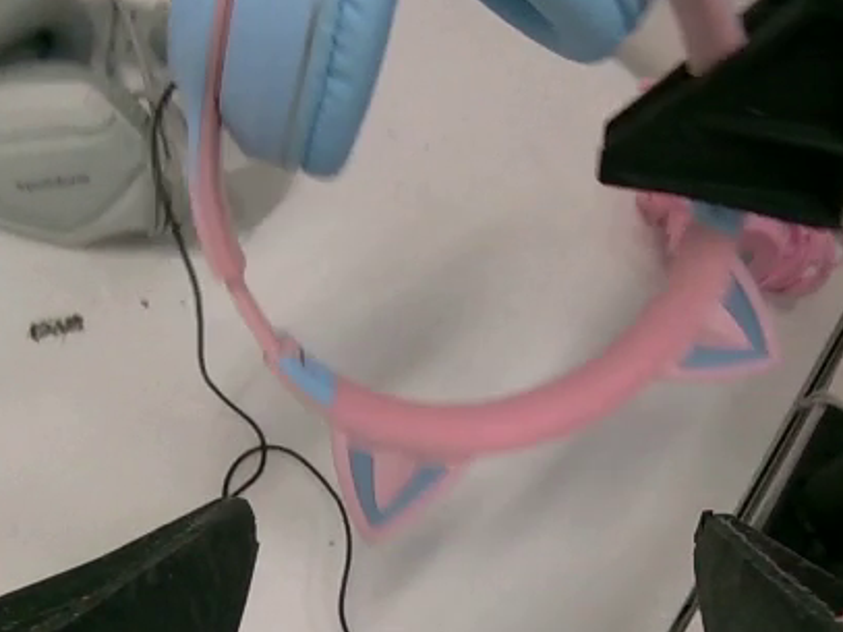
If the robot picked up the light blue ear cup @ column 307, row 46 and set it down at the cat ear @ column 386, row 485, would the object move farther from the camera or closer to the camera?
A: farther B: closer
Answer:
A
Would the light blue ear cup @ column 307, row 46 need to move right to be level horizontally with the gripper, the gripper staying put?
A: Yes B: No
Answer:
A
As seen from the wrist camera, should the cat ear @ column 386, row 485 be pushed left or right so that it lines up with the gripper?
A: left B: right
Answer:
B
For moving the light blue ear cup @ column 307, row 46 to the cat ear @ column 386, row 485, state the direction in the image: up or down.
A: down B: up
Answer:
A
